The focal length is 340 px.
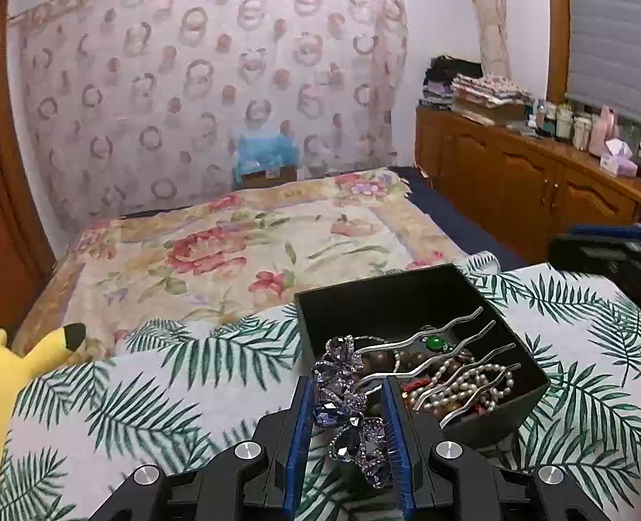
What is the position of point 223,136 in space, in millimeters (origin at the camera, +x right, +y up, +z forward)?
(-564, 721, 1814)

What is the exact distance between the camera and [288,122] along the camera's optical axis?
1874mm

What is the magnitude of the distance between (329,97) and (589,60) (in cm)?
148.3

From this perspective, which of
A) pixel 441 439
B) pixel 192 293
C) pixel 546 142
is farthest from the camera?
pixel 546 142

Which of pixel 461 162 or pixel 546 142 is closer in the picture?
pixel 546 142

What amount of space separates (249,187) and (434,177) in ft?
3.68

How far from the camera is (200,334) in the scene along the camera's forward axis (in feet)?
2.01

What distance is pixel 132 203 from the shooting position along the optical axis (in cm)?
181.1

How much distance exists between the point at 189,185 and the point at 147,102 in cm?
57.5

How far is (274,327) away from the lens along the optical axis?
0.939 feet

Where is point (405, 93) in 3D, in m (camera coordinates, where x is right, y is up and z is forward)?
(0.514, 1.083, 1.938)

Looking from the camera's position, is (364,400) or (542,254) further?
(542,254)

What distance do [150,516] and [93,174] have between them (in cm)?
215.4

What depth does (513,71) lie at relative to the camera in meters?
1.55

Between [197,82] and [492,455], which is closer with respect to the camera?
[492,455]

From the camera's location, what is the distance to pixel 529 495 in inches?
2.07

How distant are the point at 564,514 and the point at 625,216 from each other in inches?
49.88

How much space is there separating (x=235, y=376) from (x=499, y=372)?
194 mm

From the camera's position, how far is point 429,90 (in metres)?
1.87

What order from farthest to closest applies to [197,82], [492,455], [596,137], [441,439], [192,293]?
[197,82] → [596,137] → [192,293] → [492,455] → [441,439]

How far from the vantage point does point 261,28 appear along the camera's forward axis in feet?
5.08

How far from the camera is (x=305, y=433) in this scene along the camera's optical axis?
88 mm

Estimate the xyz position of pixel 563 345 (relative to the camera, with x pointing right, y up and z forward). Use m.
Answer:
(0.218, -0.071, 0.239)
